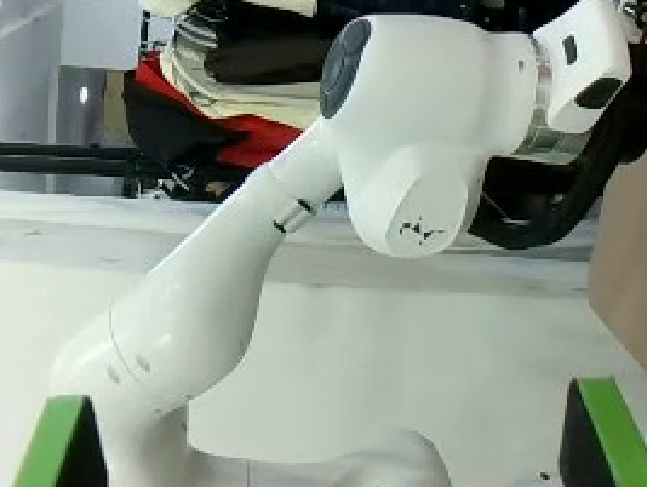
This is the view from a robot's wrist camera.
> Would the surface at (73, 83) be farther from the viewpoint than the surface at (481, 6)?
A. No
B. Yes
B
> Would the surface at (379, 78) be farther from the viewpoint than the surface at (76, 47)?
A. Yes
B. No
B
> Would the surface at (505, 398) be farther from the viewpoint than the surface at (393, 27)?
A. Yes
B. No
A
> From where this photo was taken, how far away is the surface at (502, 265)?
A. 218 centimetres
B. 29 centimetres
C. 57 centimetres
D. 111 centimetres
A
